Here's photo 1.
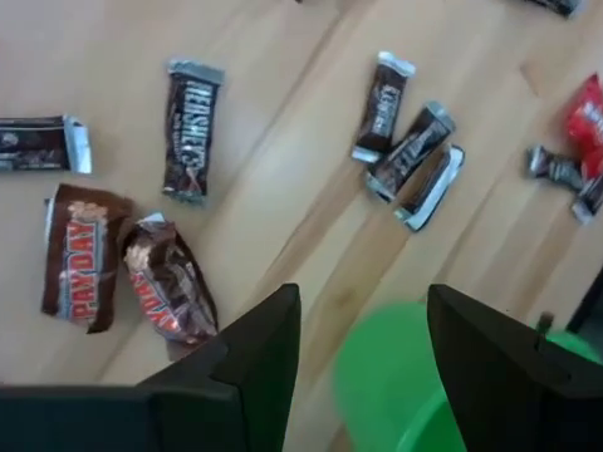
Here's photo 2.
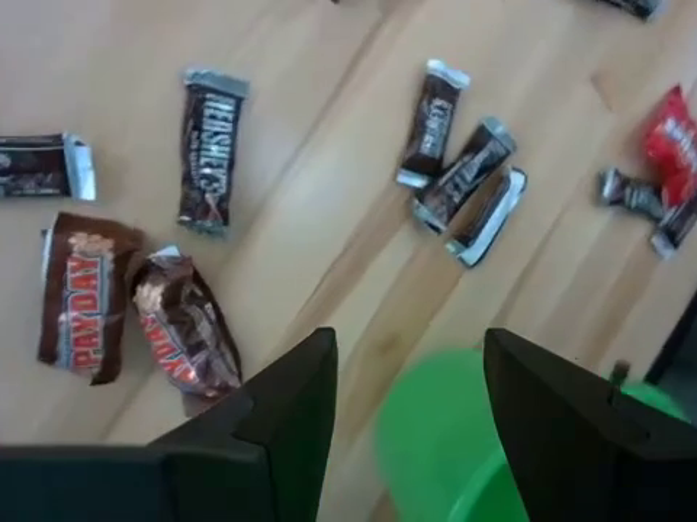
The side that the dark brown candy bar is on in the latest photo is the left.
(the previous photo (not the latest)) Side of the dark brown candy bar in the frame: left.
